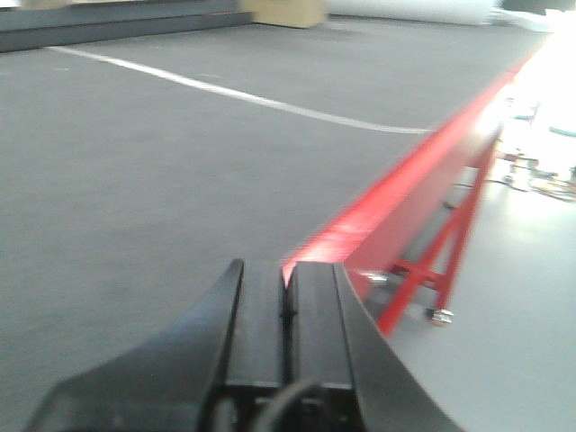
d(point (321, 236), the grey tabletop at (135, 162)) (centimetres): 24.3
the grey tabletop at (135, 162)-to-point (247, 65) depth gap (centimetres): 47.5
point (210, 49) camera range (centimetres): 112.1
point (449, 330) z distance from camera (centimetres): 140.7
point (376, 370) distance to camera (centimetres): 8.0
